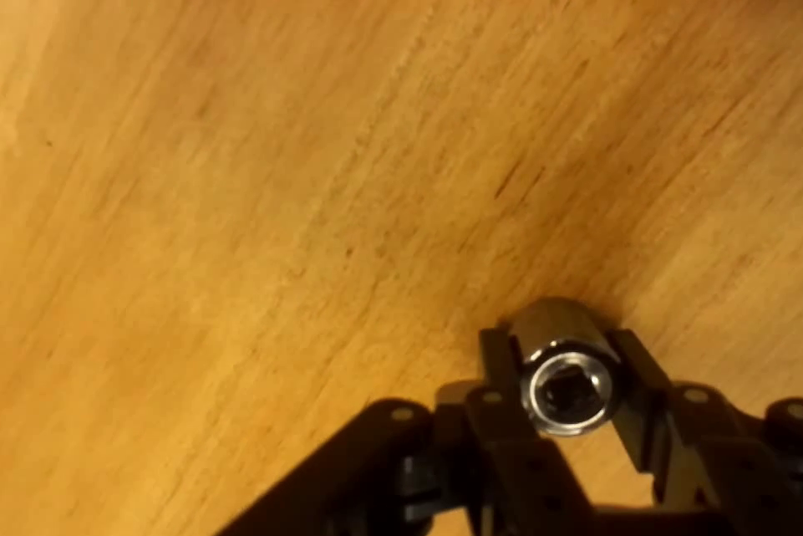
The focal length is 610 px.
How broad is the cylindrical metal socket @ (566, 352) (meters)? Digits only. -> 0.023
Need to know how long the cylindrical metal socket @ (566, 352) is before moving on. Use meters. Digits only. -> 0.036
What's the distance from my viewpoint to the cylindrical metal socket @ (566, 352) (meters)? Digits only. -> 0.146
